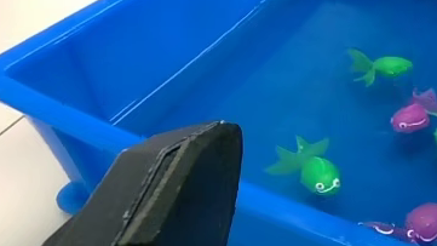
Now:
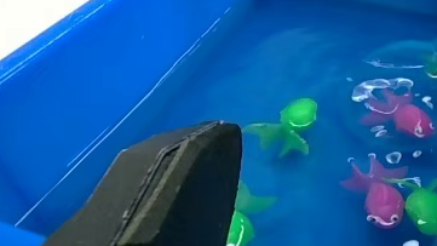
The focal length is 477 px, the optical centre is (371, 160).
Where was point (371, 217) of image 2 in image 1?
moved
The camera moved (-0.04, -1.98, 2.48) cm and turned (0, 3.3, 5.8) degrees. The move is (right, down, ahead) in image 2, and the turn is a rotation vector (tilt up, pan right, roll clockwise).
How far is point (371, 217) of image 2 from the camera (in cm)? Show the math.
Match in image 1: it moved, so can't triangulate
Depth ≈ 21.5 cm
